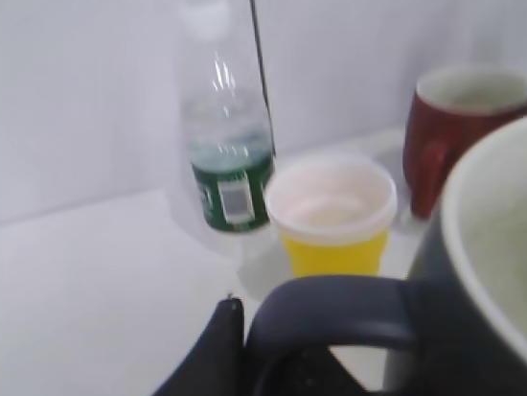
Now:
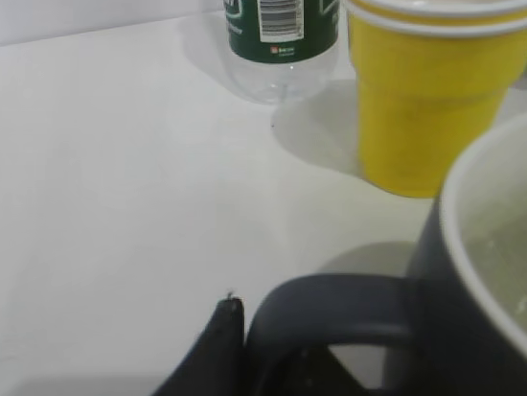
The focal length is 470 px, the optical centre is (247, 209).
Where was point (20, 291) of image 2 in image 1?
out of view
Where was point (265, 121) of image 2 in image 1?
[233, 272]
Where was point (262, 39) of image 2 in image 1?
[227, 220]
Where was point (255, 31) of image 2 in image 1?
[221, 215]
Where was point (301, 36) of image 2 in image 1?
[253, 219]
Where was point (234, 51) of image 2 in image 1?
[209, 226]
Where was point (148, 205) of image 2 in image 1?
[154, 346]
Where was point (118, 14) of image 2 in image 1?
[120, 188]
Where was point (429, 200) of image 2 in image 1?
hidden
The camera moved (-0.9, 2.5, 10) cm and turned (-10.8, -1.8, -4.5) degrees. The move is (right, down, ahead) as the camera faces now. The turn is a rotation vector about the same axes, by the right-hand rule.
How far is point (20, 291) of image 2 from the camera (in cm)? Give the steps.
Same point in image 1: out of view, so can't triangulate
Depth: about 17.6 cm
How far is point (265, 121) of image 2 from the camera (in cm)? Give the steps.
Same point in image 1: (233, 272)
Lens distortion: small
Corrected for the turn = (233, 272) rotated by (10.8, 1.8, 4.5) degrees = (246, 182)
Shift in y = 182 - 121 = 61 px
Pixels from centre = 182 - 209 = -27 px
Depth = (focal length * move down - pixels from centre * move ahead) / shift = (470 * 2.5 - (-27) * 10) / 61 = (1175 - (-270)) / 61 = 1445 / 61 = 23.7 cm
